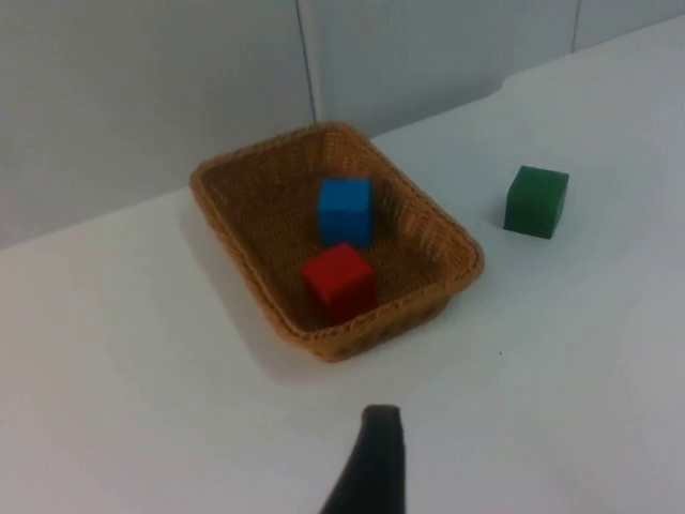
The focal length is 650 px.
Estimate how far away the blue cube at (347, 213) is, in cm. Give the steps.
Real span: about 5.4 cm
Opposite edges: (317, 213), (371, 213)
Span in pixels = 371 - 317 = 54 px
Distance from the camera = focal length * real span / span in pixels = 650 * 5.4 / 54 = 65.0 cm
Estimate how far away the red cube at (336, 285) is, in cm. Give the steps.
Real span: about 6.4 cm
Opposite edges: (310, 299), (372, 268)
Span in pixels = sqrt((372 - 310)^2 + (299 - 268)^2) = 69 px
Distance from the camera = focal length * real span / span in pixels = 650 * 6.4 / 69 = 60.3 cm
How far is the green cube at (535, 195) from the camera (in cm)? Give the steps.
Real span: about 6.6 cm
Opposite edges: (529, 233), (541, 169)
Span in pixels = sqrt((541 - 529)^2 + (233 - 169)^2) = 65 px
Distance from the camera = focal length * real span / span in pixels = 650 * 6.6 / 65 = 66.0 cm
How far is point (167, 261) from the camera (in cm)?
69.9
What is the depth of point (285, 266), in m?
0.66
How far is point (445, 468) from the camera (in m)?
0.50
